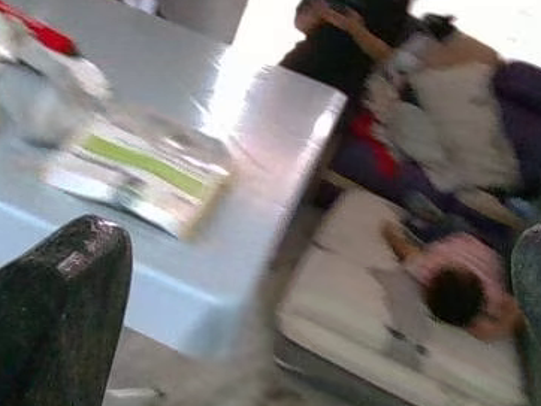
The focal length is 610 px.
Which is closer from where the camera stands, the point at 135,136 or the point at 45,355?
the point at 45,355

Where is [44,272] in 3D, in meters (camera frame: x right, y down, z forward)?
(-0.027, 0.008, 0.073)

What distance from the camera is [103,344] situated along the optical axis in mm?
90

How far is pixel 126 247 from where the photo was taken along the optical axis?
98mm

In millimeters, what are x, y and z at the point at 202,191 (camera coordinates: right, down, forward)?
(-45, -7, 400)

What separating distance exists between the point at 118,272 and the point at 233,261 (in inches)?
10.84

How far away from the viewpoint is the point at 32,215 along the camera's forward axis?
334 mm

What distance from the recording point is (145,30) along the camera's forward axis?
0.90 m

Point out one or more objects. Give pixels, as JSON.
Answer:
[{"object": "person", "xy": [357, 6]}]

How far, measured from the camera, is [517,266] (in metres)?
0.10

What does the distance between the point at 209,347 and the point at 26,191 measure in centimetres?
14.0

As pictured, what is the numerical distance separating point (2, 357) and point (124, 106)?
50.7 cm

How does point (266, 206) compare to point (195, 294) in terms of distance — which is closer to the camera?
point (195, 294)

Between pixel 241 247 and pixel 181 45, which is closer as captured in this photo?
pixel 241 247

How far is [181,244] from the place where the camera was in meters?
0.36

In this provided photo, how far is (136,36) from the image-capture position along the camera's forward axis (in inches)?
33.46

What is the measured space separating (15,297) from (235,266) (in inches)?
11.77

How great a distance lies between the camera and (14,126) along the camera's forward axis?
428mm
